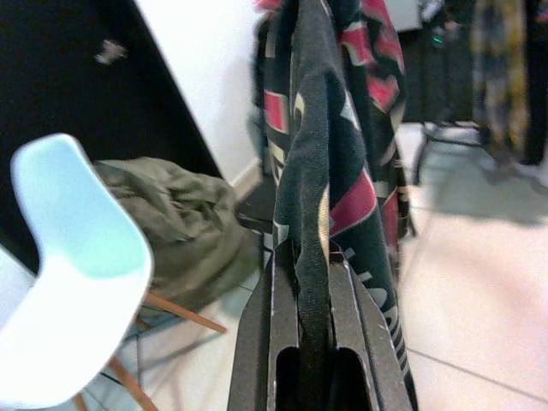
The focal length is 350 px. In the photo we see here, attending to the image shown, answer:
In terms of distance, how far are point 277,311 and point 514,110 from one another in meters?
1.17

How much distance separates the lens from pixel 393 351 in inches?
2.62

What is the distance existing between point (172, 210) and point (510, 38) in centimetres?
105.3

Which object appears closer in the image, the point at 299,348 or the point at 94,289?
the point at 299,348

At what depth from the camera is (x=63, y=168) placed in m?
0.81

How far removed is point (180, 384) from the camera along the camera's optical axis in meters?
0.98

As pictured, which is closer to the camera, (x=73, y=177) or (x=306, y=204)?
(x=306, y=204)

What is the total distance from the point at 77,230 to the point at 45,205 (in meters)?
0.10

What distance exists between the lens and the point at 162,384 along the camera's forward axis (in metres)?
0.99

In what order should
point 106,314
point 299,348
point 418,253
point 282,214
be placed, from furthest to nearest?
point 418,253 → point 106,314 → point 282,214 → point 299,348

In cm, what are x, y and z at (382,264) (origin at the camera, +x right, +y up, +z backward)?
(3.5, -2.0, -11.5)

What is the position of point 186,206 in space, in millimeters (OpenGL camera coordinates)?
(-279, -6, -1072)

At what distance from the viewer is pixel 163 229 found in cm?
100.5

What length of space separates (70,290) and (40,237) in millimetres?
161

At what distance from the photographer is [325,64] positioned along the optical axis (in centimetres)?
10.4

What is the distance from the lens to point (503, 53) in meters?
0.96

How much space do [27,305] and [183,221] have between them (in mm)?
443

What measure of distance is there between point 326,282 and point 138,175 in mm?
1089

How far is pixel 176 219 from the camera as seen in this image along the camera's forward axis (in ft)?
3.35

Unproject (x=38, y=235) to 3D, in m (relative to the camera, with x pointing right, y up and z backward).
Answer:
(-0.622, -0.081, -0.899)

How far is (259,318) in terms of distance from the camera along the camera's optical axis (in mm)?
72

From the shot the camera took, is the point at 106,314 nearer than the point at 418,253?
Yes

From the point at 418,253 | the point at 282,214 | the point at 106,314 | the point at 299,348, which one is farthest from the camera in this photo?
the point at 418,253
